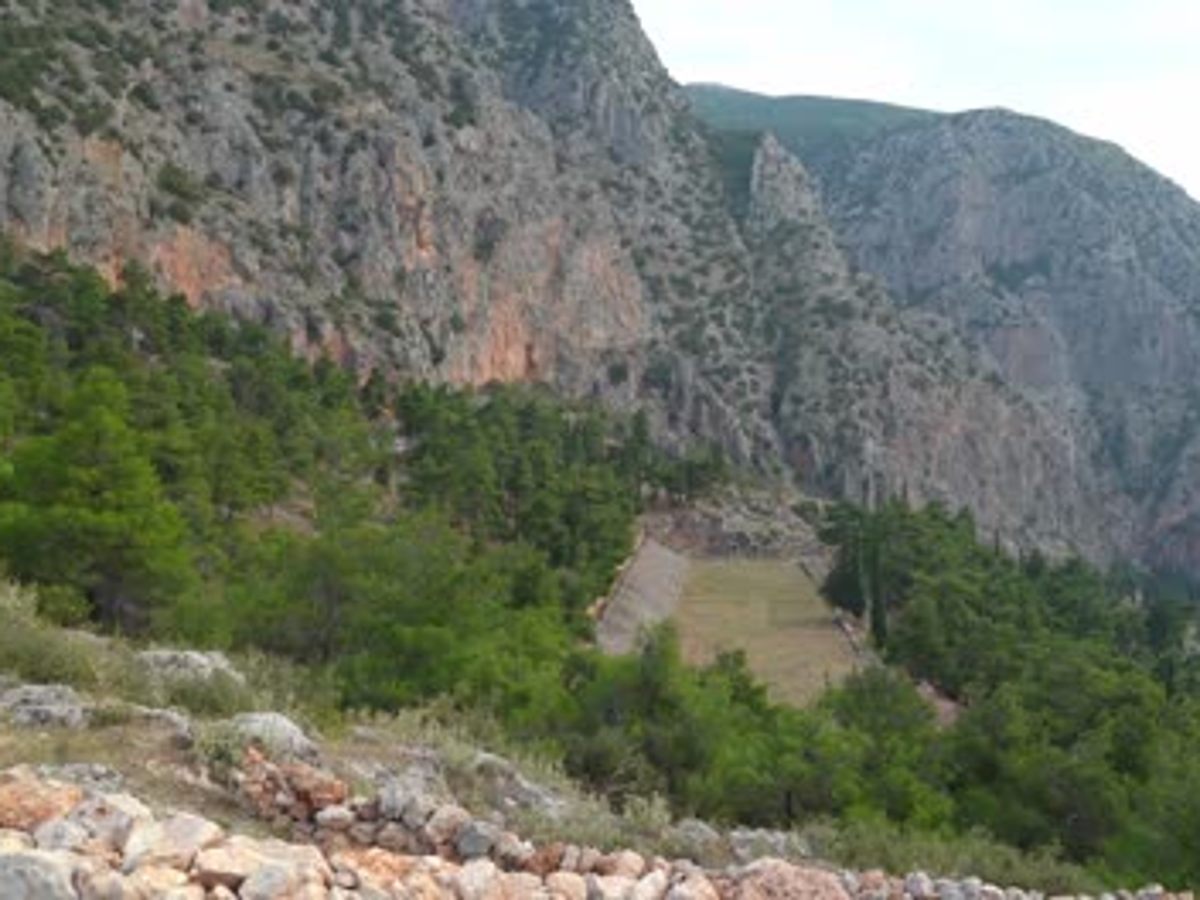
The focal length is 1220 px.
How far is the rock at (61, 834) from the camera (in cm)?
717.6
